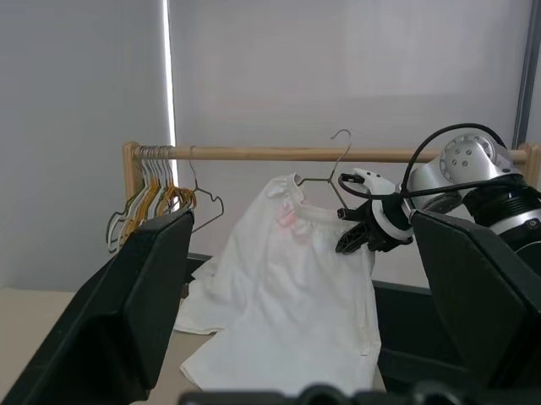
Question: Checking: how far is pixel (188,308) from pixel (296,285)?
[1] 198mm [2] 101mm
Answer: [1] 198mm

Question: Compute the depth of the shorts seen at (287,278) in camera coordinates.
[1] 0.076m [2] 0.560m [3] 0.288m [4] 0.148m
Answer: [2] 0.560m

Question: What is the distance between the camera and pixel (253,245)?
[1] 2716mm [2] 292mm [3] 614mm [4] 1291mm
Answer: [3] 614mm

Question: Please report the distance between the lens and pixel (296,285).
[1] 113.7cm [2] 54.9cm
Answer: [2] 54.9cm

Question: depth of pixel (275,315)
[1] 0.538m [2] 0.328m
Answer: [1] 0.538m

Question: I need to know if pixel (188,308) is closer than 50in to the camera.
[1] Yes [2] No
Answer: [1] Yes

